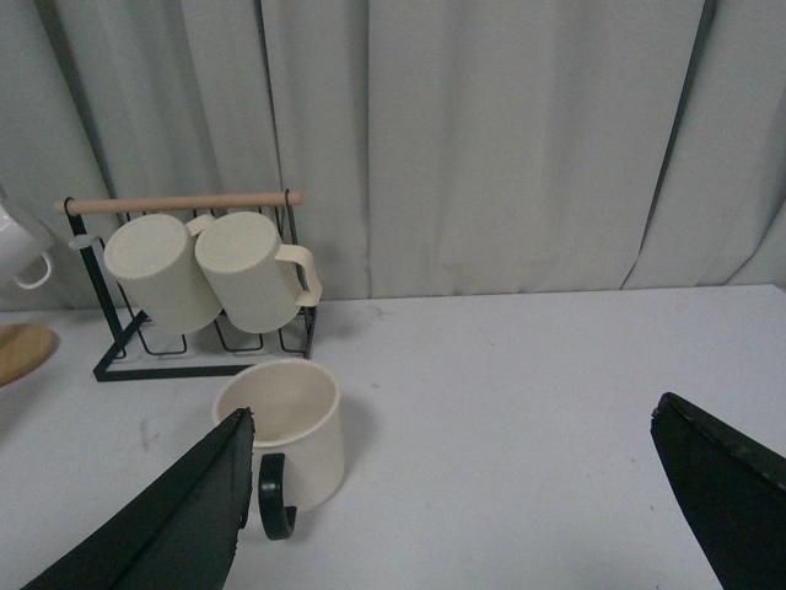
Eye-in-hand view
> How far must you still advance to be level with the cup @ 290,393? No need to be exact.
About 24cm along the axis.
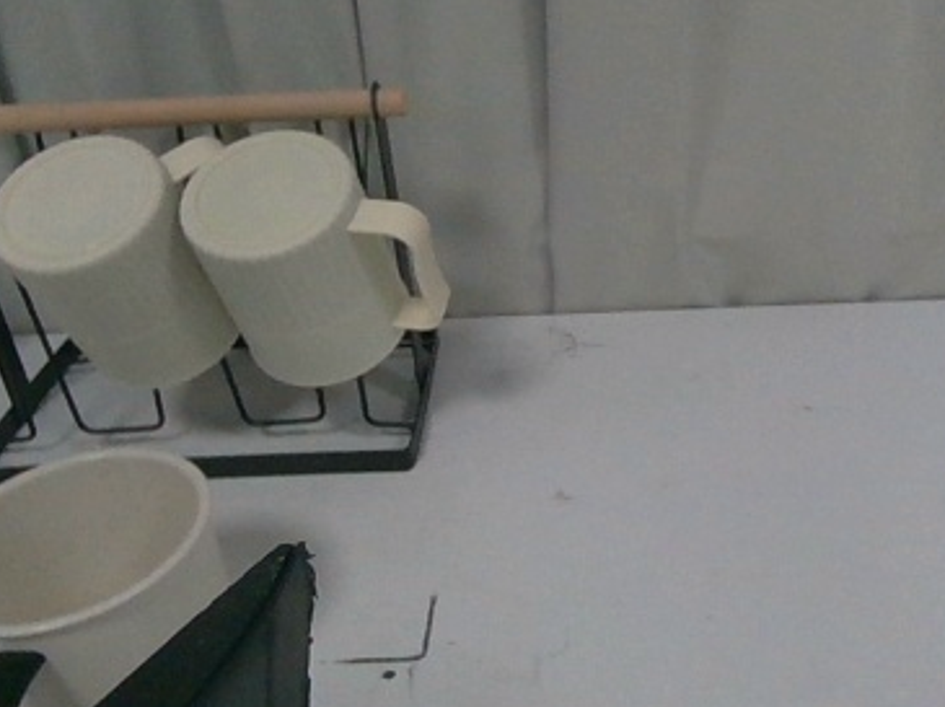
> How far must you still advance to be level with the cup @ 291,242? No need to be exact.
About 30cm along the axis.
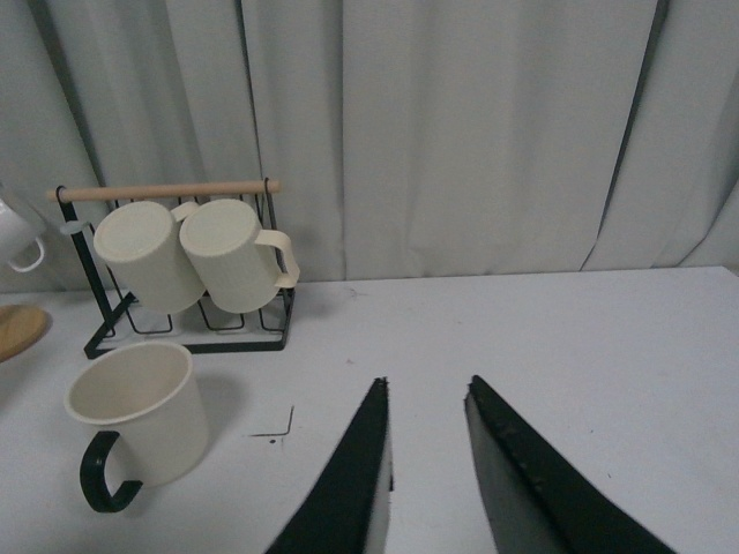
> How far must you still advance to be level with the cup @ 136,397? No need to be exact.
About 22cm along the axis.
